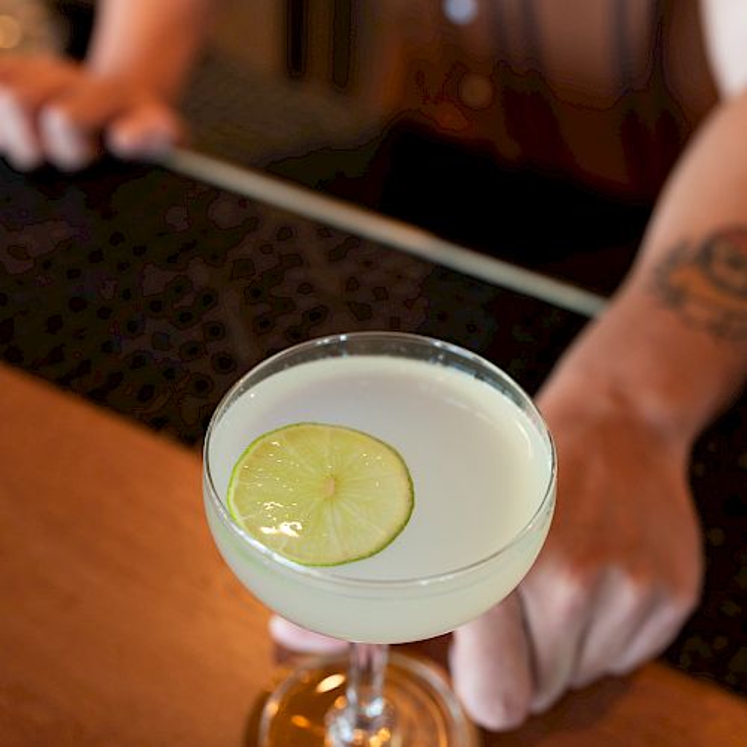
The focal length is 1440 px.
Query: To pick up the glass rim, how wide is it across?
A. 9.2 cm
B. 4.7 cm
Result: A
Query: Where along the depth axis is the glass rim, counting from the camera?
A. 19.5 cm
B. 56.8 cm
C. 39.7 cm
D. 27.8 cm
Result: C
